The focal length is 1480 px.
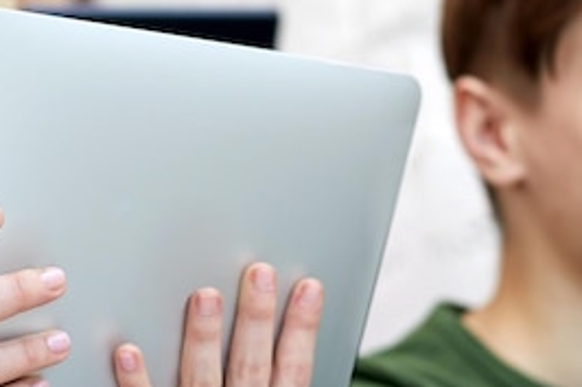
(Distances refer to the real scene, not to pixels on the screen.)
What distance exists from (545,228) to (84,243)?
0.55m

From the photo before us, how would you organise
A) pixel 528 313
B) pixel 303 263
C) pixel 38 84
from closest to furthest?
pixel 38 84 → pixel 303 263 → pixel 528 313

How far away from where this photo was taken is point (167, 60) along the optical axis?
0.74 meters

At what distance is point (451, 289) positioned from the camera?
1.68 m

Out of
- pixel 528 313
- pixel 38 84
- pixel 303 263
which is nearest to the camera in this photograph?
pixel 38 84

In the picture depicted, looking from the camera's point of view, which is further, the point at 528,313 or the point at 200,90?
the point at 528,313

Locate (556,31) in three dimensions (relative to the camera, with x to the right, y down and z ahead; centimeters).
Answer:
(21, -13, 119)

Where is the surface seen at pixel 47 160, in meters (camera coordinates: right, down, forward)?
(-0.12, -0.02, 0.72)

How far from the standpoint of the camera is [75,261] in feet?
2.47

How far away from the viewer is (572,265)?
1.20 metres

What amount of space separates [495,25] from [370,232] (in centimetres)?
43

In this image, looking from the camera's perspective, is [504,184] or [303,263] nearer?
[303,263]

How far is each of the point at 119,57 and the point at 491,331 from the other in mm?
586

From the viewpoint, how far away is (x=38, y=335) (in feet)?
2.47

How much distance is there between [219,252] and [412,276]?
3.13 feet

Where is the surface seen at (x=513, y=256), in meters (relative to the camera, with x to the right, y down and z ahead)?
(0.18, 0.05, 1.25)

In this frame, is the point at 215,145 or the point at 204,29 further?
the point at 204,29

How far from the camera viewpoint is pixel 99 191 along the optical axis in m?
0.75

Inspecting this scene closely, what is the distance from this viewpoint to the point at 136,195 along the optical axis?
761 millimetres

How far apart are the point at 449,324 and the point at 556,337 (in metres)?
0.09

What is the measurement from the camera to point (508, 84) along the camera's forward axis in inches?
48.7

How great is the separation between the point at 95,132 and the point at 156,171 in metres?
0.05

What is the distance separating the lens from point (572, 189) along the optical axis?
1.18 meters
